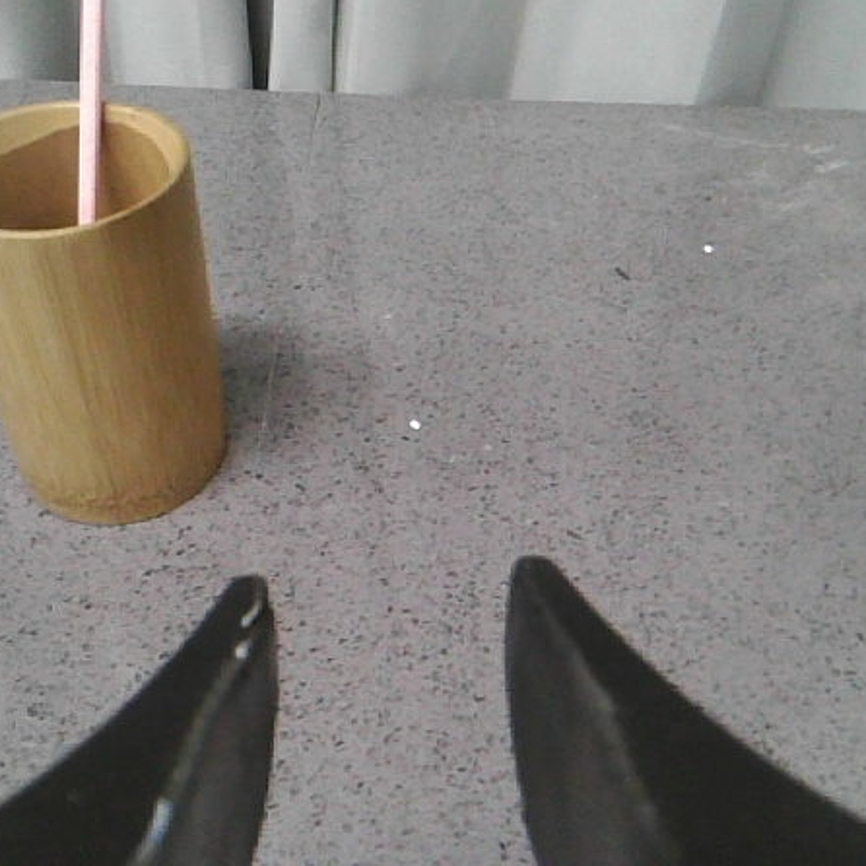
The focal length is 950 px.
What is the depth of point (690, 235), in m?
0.508
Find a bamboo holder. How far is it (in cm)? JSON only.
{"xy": [90, 317], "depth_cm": 28.5}
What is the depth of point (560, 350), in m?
0.436
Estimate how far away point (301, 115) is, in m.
0.592
